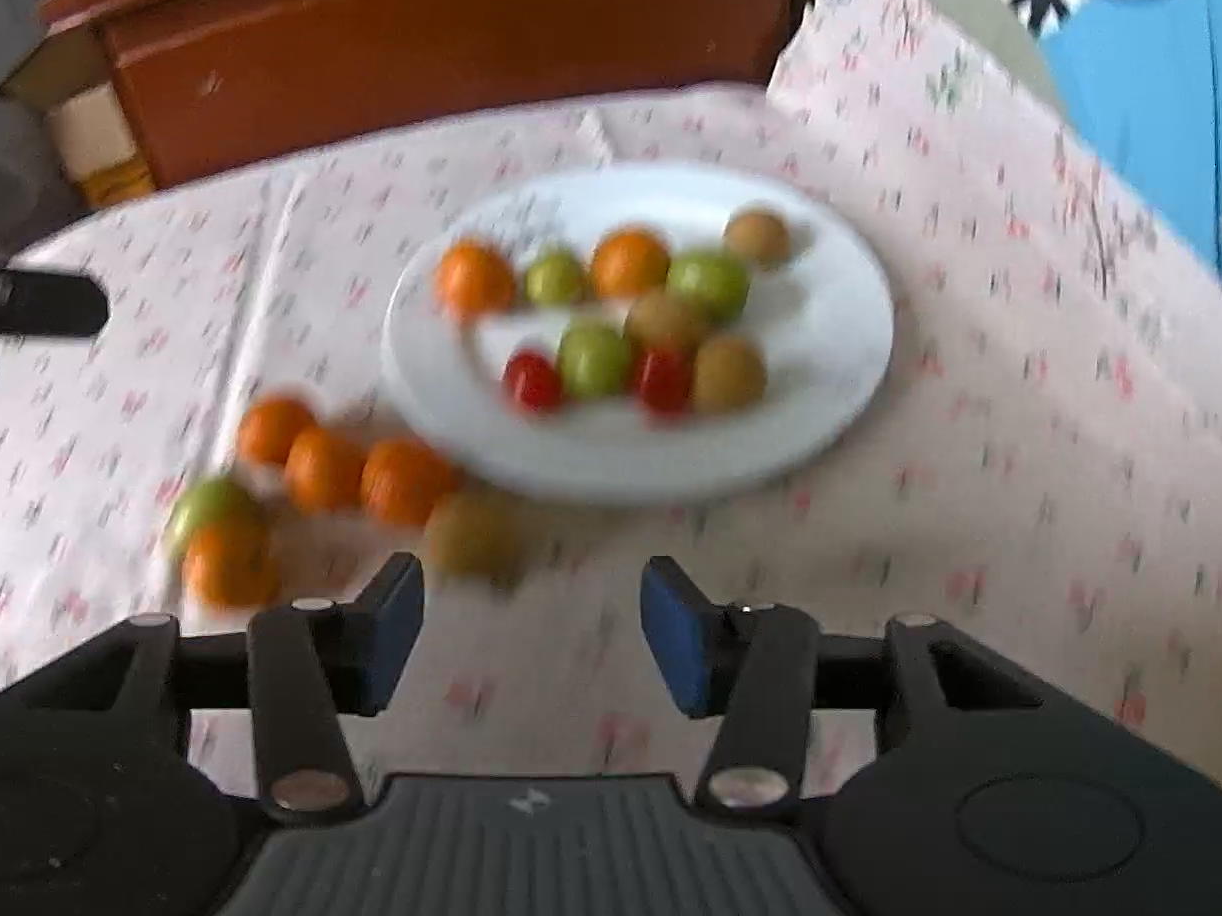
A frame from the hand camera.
To grasp the brown fruit @ <729, 367>, the gripper must open about 0.026 metres.
As for the white plate @ <818, 317> and the brown fruit @ <729, 367>, the farther away is the white plate.
The depth of the round orange fruit @ <629, 258> is 0.296 metres.
